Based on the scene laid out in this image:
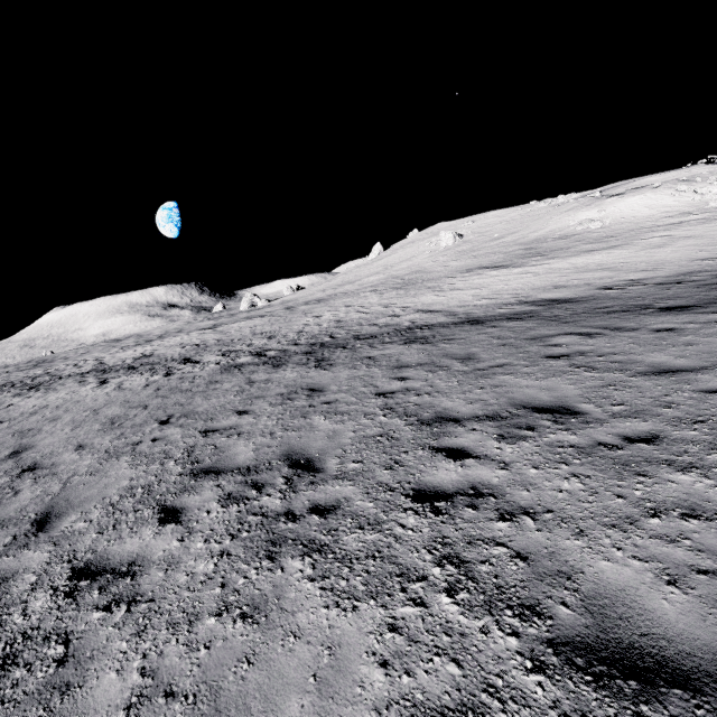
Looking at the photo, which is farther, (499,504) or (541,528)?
(499,504)

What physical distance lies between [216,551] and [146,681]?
135 cm

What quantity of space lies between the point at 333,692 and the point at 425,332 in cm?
1317

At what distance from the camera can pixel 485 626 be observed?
267cm

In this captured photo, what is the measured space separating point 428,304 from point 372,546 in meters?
20.0

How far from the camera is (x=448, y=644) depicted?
2596 mm

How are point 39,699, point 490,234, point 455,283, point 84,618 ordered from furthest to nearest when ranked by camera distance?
point 490,234 > point 455,283 > point 84,618 > point 39,699

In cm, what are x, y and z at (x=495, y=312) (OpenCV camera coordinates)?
(613, -208, 1602)

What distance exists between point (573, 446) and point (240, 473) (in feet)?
16.2

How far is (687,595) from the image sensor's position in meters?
2.59

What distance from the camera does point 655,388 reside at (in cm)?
583

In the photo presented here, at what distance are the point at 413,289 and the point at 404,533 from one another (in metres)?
28.0

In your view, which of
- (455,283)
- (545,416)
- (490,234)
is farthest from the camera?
(490,234)

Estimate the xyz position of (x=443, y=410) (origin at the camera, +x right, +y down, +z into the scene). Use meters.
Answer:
(1.58, 0.97, 6.68)

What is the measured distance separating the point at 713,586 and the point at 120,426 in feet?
39.5

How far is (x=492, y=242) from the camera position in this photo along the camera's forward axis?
44.8 m

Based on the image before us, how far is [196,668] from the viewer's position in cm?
281

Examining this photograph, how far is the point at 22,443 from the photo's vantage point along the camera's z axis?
34.6 feet

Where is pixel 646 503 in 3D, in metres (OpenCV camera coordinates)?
(2.82, 1.42, 3.51)

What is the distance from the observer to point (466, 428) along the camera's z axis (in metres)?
5.80

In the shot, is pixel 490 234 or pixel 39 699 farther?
pixel 490 234

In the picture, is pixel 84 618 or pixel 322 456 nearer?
pixel 84 618

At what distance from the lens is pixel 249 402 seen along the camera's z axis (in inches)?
388
